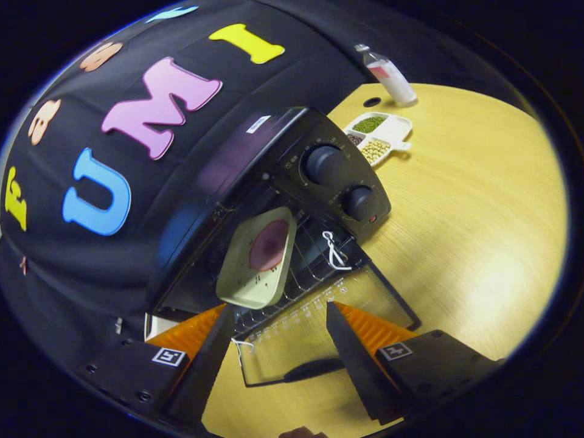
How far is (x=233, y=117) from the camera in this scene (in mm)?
555

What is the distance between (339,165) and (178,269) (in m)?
0.179

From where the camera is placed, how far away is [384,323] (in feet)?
0.317

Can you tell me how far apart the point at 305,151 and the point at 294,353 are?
0.287 meters

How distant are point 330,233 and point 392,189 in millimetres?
138

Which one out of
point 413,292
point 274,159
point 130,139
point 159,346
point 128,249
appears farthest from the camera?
point 128,249

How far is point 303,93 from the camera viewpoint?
596 mm

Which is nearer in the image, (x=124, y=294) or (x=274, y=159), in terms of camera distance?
(x=274, y=159)

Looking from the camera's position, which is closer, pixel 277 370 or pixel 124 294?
pixel 277 370

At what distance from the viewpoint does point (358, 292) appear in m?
0.223

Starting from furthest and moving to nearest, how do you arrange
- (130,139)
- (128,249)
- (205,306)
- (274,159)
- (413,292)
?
(128,249), (130,139), (205,306), (413,292), (274,159)

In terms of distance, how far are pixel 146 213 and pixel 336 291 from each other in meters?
0.675

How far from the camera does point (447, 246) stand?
0.174 metres

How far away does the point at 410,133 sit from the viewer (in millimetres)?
286

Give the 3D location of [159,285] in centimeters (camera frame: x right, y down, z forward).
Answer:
(-14.2, 8.1, 17.0)

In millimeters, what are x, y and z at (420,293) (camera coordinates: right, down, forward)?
(144, 91, 171)

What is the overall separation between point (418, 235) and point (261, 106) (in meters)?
0.636

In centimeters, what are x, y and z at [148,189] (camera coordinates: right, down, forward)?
(-48.1, -12.2, 54.4)

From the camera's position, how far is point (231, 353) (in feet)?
0.958

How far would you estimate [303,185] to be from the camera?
0.162 meters

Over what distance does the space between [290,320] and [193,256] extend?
0.624ft

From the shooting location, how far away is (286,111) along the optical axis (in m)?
0.150
